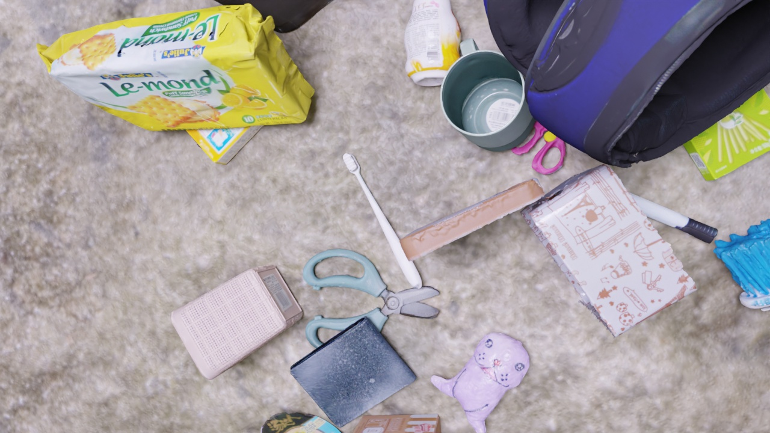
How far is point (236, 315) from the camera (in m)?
0.60
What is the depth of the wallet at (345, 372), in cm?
64.8
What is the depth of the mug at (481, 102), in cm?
57.3
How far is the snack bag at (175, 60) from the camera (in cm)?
58.4
